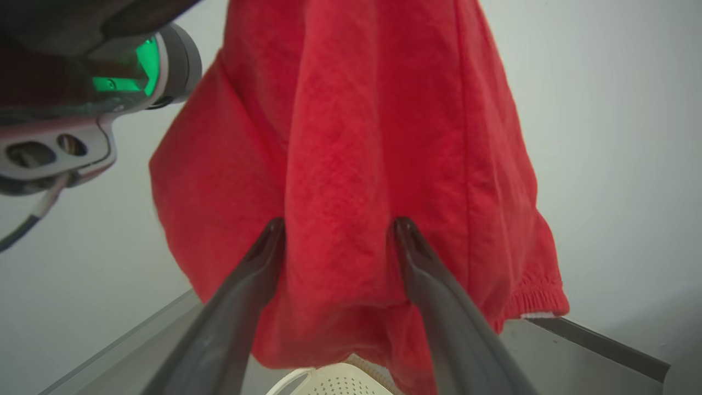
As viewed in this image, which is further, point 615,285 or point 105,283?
point 105,283

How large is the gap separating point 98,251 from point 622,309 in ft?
3.336

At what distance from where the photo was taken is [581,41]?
1.065ft

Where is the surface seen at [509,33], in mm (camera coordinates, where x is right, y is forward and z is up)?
(230, 377, 270)

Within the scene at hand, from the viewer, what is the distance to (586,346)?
1.670 ft

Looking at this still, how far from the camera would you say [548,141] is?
0.405m

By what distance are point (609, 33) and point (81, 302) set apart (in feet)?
3.309

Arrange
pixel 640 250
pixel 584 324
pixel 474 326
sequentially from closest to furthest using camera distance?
pixel 474 326
pixel 640 250
pixel 584 324

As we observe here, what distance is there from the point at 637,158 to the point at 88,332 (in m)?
1.045

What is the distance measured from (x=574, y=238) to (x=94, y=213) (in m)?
0.916

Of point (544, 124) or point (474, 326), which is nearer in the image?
point (474, 326)

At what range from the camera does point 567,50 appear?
339mm

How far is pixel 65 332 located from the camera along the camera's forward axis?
52.3cm

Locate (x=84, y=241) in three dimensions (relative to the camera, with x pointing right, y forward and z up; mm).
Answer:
(-550, 525, -47)

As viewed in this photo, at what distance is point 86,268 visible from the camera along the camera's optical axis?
0.538 metres

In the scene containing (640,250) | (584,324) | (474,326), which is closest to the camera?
(474,326)

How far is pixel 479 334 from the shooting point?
6.1 cm

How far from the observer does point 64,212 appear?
1.607 ft

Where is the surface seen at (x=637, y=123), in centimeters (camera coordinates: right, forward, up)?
(36.7, 32.1, 12.2)

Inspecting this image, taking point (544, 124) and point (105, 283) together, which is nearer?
point (544, 124)

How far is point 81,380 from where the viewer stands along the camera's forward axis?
1.781ft

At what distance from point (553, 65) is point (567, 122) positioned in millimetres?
83

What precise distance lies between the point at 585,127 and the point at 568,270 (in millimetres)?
258
